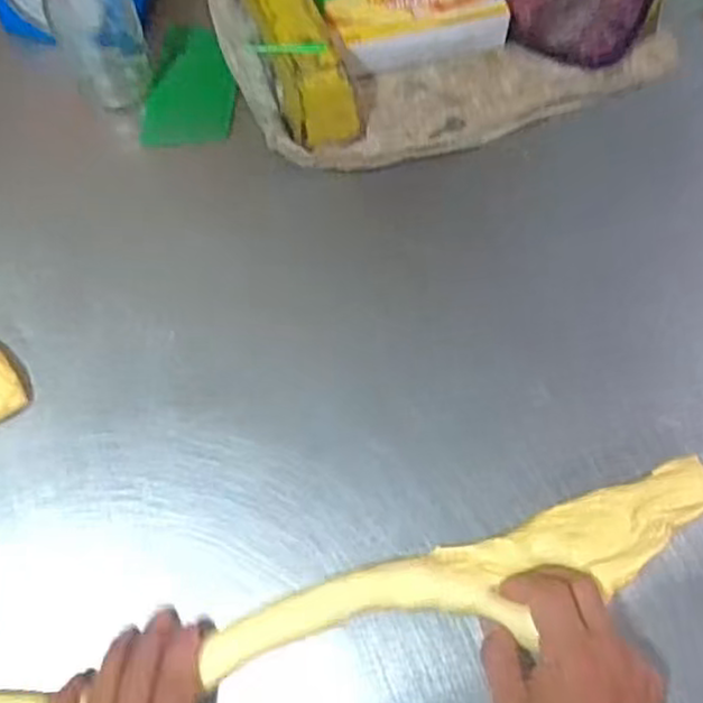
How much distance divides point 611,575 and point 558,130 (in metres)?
0.365

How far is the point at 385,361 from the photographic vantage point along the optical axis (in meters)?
0.595

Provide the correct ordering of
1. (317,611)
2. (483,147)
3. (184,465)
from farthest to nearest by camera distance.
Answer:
1. (483,147)
2. (184,465)
3. (317,611)

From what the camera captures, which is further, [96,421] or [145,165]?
[145,165]

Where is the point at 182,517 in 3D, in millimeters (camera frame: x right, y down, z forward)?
(-117, 114, 555)

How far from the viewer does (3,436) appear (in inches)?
22.50

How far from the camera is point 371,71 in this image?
0.676 meters

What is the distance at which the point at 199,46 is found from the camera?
2.280 feet

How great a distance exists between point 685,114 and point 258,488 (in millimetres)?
478

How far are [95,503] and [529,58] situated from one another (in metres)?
0.516

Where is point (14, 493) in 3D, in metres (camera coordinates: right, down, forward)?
(-0.233, 0.098, 0.559)

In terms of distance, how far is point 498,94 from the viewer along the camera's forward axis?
0.679 metres

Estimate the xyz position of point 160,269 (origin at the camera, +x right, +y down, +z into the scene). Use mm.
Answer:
(-153, -66, 636)

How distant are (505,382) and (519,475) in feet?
0.232

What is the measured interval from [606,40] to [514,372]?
1.031 feet

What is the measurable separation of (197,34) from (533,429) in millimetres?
452

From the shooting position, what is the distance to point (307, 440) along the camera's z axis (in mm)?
572

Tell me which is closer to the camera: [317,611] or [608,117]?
[317,611]

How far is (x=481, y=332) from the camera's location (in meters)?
0.608

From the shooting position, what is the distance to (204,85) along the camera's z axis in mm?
683

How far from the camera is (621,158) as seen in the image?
660mm

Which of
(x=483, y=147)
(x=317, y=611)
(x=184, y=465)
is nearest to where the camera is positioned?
(x=317, y=611)

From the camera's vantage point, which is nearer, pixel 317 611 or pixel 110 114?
pixel 317 611
